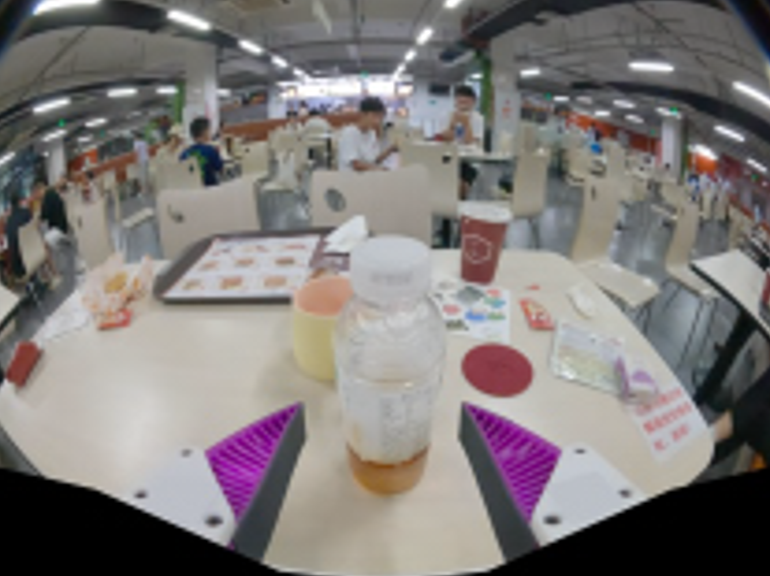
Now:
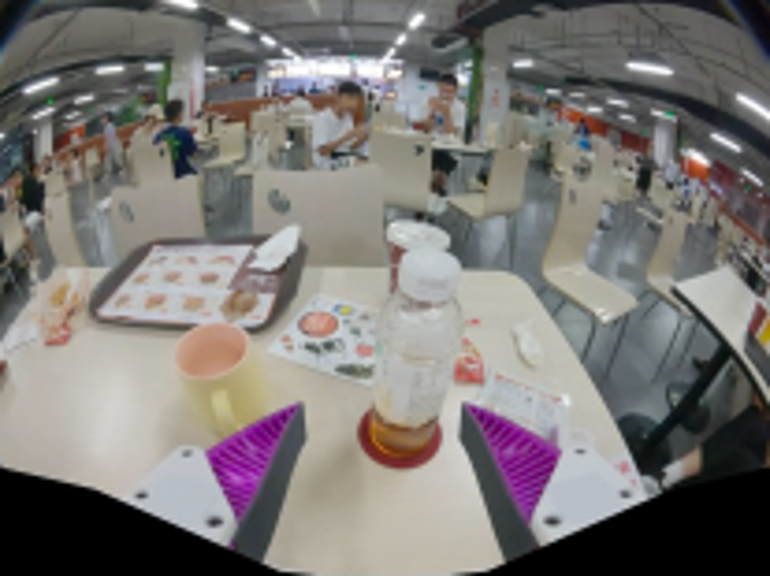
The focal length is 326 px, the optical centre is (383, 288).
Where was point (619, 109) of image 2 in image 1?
[626, 111]
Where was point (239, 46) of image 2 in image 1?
[251, 68]
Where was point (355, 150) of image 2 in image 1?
[380, 164]
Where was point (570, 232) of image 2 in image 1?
[594, 226]
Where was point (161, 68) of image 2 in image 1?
[174, 91]
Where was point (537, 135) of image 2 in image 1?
[550, 143]
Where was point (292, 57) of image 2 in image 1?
[302, 78]
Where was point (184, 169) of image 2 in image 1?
[212, 184]
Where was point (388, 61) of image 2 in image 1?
[398, 77]
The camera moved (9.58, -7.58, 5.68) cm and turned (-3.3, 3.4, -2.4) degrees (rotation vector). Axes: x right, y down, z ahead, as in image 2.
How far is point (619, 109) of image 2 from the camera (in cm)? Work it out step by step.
Match in image 1: (626, 111)
Lens distortion: too large to triangulate
Depth by eye ≈ 522.5 cm
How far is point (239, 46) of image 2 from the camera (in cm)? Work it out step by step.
Match in image 1: (251, 68)
Lens distortion: too large to triangulate
Depth by eye ≈ 551.2 cm
